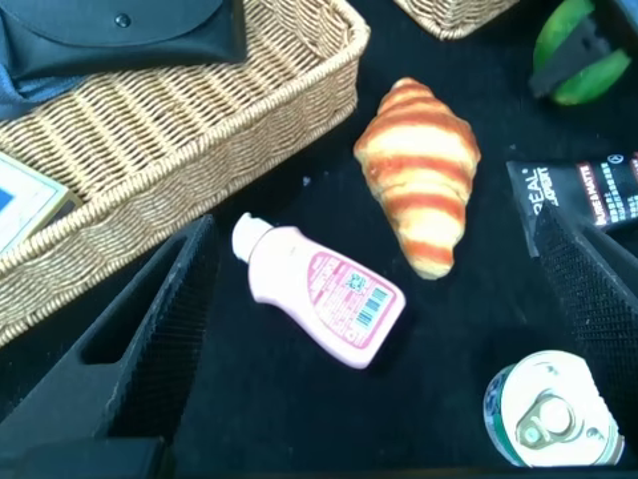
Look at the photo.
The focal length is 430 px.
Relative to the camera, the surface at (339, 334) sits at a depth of 24 cm.
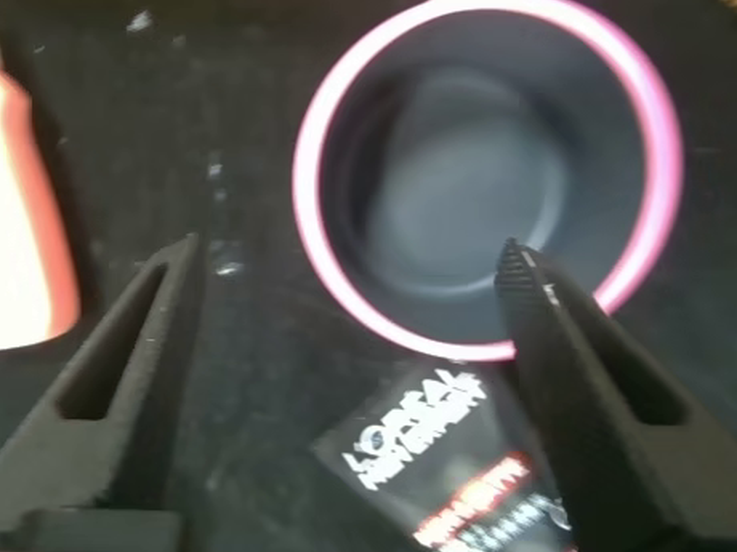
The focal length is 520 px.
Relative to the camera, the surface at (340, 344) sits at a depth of 19 cm.
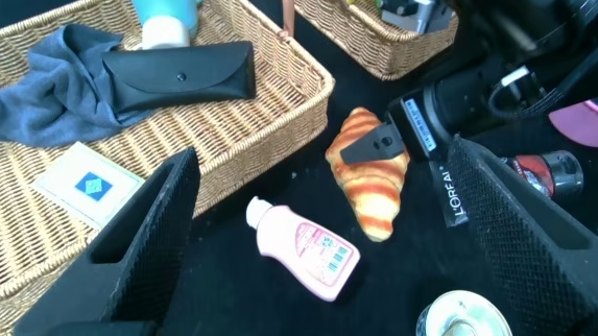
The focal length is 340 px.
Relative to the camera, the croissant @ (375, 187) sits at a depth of 32 cm.
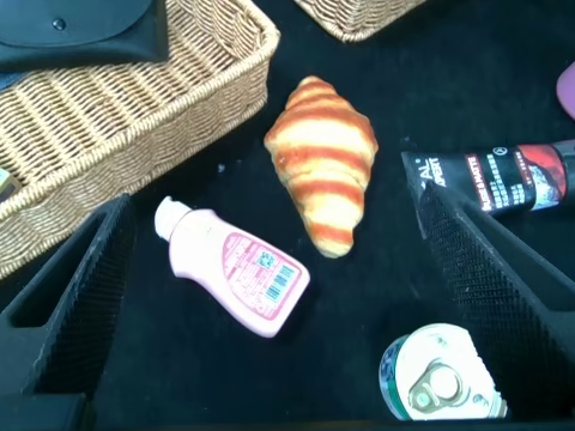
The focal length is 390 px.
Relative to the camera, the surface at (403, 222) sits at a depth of 31 cm.
